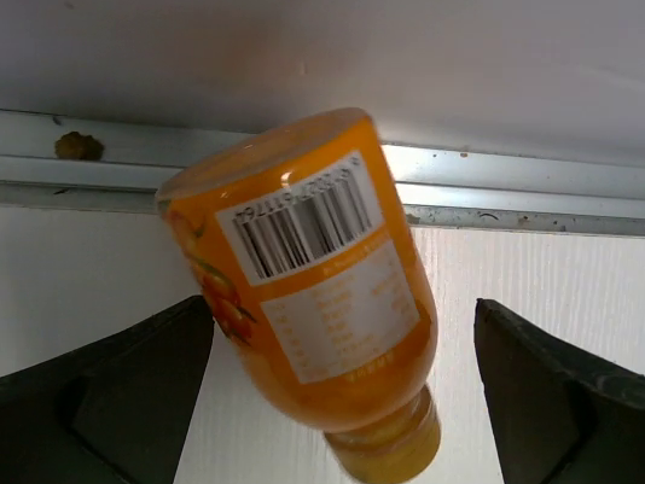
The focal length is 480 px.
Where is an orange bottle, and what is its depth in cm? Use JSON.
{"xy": [304, 285], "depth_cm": 10.0}
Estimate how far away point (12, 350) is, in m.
0.16
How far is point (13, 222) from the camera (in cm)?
16.1
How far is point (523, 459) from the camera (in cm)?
10.2
